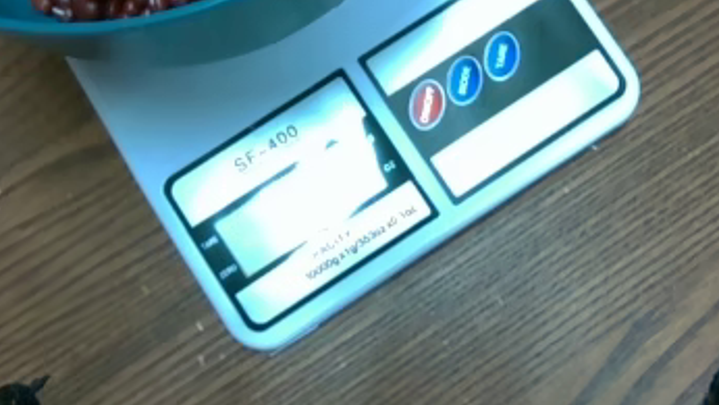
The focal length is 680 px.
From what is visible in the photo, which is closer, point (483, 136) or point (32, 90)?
point (483, 136)

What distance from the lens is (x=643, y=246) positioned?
0.216 m

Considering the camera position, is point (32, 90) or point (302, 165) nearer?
point (302, 165)

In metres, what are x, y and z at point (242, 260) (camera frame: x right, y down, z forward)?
(-0.036, 0.018, 0.210)

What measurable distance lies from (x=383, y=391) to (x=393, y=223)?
0.054 meters

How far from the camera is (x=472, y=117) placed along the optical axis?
0.694ft

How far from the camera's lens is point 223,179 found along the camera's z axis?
0.697 ft

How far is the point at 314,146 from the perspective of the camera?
212 millimetres

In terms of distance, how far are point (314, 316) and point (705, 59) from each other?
157 mm

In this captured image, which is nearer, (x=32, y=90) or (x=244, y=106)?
(x=244, y=106)

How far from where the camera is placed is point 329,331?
0.722 ft

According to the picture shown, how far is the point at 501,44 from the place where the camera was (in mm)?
213

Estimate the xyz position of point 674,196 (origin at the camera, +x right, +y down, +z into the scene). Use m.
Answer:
(0.103, -0.002, 0.218)

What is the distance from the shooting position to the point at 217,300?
0.685ft

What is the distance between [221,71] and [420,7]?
0.067m

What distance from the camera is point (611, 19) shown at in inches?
9.08

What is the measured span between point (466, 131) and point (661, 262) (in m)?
0.076

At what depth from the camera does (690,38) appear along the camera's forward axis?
0.227 m

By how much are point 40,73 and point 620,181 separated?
20.7 cm

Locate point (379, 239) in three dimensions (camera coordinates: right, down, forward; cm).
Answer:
(0.6, 1.1, 20.9)

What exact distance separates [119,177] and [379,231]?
95mm
